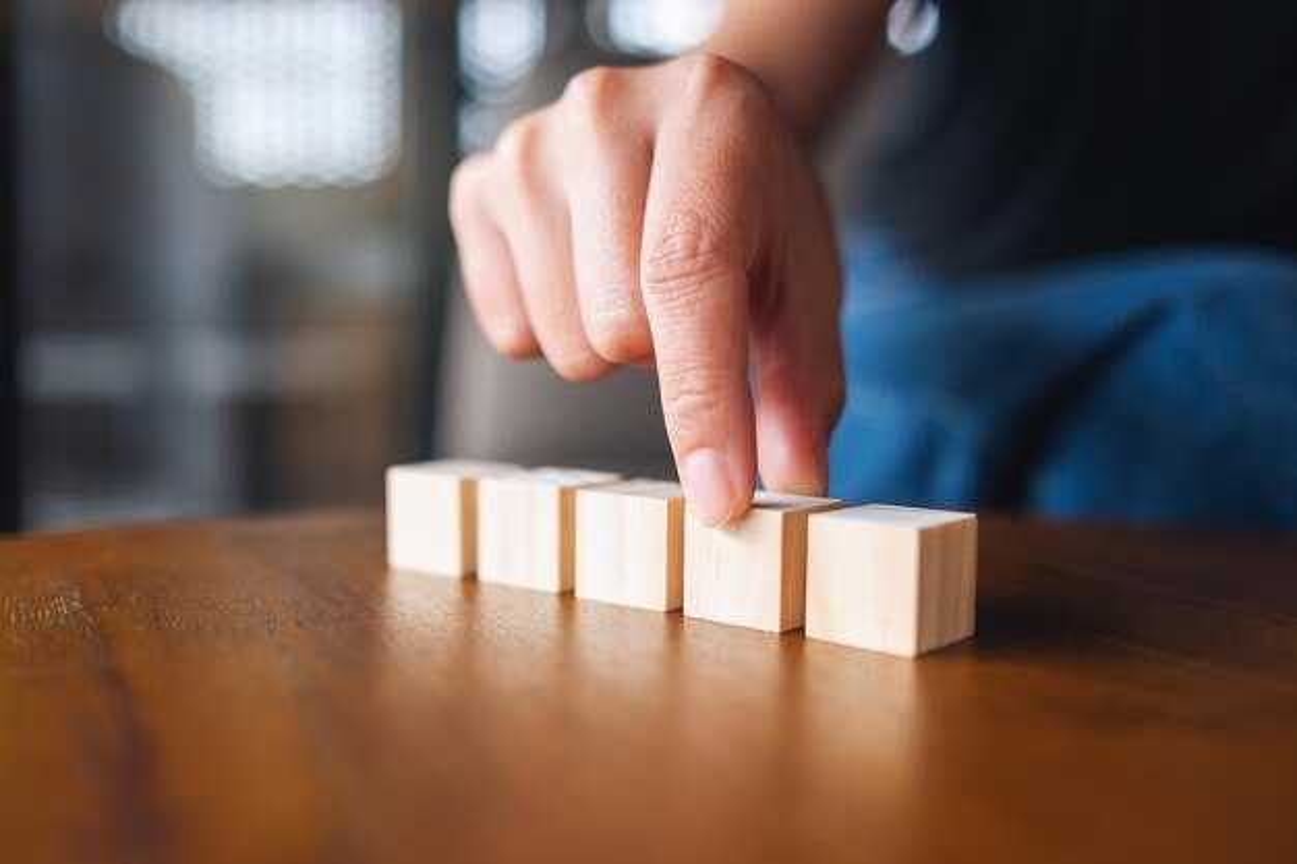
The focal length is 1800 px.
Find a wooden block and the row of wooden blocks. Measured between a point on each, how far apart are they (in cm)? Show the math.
Wooden block: at (891, 579), depth: about 38.6 cm
Row of wooden blocks: at (686, 556), depth: about 41.8 cm
Gap across the image: about 4.3 cm
Depth gap = 41.8 - 38.6 = 3.2 cm
Total distance = sqrt(gap across the image^2 + depth gap^2) = sqrt(4.3^2 + 3.2^2) = 5.4 cm
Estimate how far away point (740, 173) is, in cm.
45.6
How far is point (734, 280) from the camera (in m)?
0.439
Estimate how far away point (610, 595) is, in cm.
43.1
